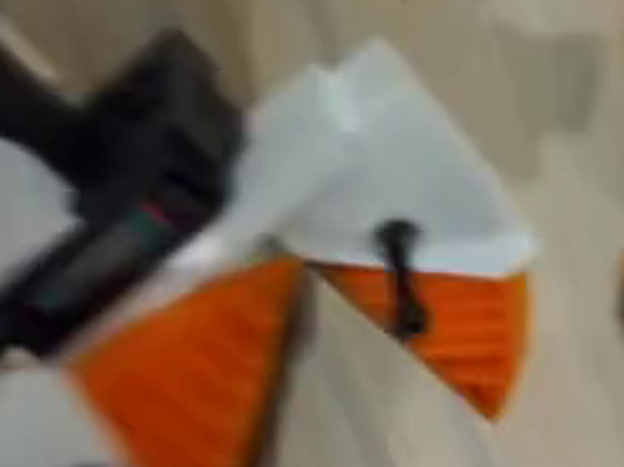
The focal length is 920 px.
**Depth reading at the spot at (223,382)?
A: 14.5 centimeters B: 25.2 centimeters**
A

**Compute the depth of the spot at (562,188) in camera coordinates.
A: 37.2 centimeters B: 56.4 centimeters**
A

**Depth ordering question: the spot at (420,392) in front of the spot at (173,167) relative to the camera?
A: Yes B: No**
B

**Is the spot at (425,336) farther from the camera than the spot at (607,354)?
A: Yes B: No**
B

